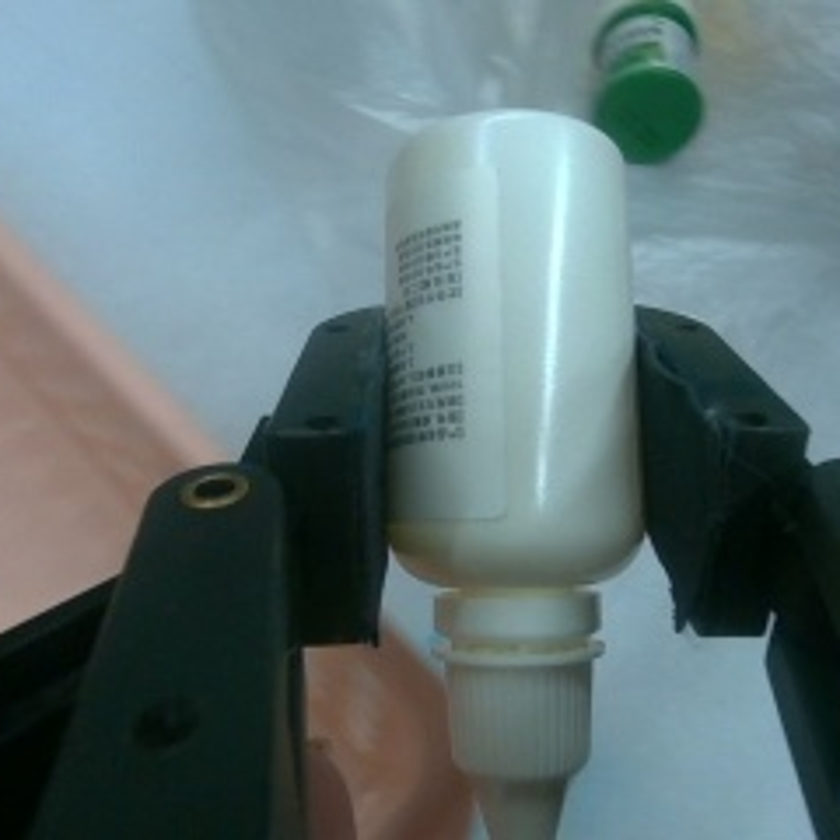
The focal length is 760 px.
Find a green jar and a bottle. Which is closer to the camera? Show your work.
Green jar: pixel (652, 71), depth ≈ 26.1 cm
Bottle: pixel (512, 334), depth ≈ 7.7 cm
Comparison: 7.7 < 26.1
Answer: bottle
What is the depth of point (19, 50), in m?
0.291
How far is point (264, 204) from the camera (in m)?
0.262
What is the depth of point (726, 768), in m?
0.185
